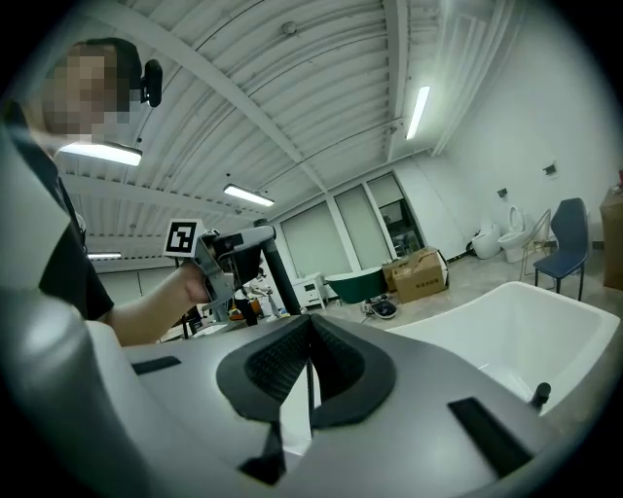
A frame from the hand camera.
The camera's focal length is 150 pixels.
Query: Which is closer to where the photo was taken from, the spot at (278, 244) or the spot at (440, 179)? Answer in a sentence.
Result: Depth-wise, of the spot at (278, 244) and the spot at (440, 179), the nearer is the spot at (440, 179).
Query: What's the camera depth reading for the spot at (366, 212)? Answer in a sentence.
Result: Measured from the camera, the spot at (366, 212) is 3.43 m away.
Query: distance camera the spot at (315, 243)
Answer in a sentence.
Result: In this image, the depth of the spot at (315, 243) is roughly 3.87 m.
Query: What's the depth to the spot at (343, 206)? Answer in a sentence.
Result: Relative to the camera, the spot at (343, 206) sits at a depth of 3.62 m.
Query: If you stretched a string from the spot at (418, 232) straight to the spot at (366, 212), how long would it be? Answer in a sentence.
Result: The straight-line distance between the spot at (418, 232) and the spot at (366, 212) is 1.34 m.
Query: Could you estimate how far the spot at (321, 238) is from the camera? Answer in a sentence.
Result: Measured from the camera, the spot at (321, 238) is 3.82 m away.
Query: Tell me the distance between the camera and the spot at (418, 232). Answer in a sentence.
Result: Relative to the camera, the spot at (418, 232) sits at a depth of 3.06 m.
